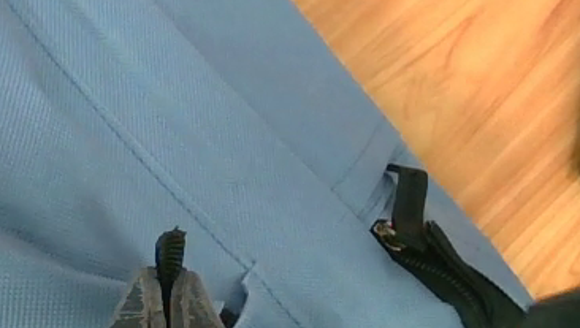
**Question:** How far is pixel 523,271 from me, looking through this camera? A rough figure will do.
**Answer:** Its depth is about 31cm.

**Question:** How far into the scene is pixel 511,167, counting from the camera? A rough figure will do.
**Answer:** 31cm from the camera.

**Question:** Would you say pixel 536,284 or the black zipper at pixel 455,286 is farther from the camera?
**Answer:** Farther: pixel 536,284

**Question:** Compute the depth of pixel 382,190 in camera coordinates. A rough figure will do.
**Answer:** Around 22cm.

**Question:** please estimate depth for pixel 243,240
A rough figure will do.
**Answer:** Depth: 20cm.

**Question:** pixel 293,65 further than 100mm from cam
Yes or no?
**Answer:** Yes

